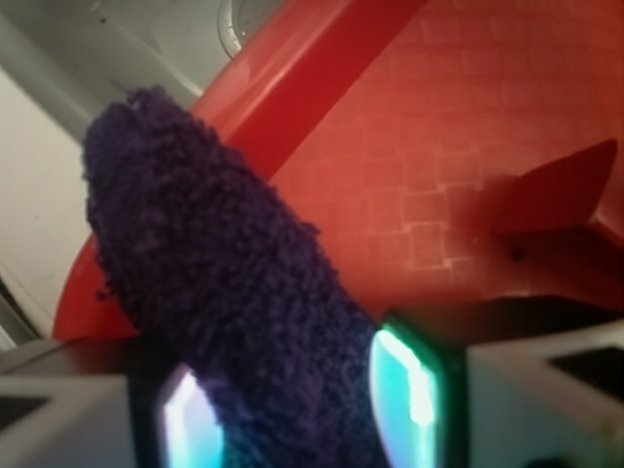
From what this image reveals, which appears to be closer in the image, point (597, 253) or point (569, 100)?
point (597, 253)

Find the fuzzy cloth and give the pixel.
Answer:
[209,264]

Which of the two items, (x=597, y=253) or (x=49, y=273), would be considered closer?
(x=597, y=253)

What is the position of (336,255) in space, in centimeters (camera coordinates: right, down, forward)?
(0.5, 0.5, 7.0)

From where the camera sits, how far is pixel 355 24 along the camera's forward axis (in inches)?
2.52

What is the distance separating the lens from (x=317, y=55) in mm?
62

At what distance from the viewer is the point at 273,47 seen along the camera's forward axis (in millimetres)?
60

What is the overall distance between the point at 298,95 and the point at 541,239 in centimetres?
5.3

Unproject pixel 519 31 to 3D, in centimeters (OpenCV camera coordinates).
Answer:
(4.9, -4.7, 7.3)

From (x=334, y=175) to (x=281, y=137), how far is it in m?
0.014

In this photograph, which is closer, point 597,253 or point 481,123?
point 597,253

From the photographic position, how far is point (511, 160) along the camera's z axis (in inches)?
2.80

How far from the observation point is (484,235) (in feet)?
0.230

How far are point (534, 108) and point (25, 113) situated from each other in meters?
0.131

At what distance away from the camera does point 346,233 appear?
0.231ft

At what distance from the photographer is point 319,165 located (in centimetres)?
7.1

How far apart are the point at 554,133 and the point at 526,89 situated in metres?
0.012

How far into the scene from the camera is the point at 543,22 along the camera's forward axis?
73mm
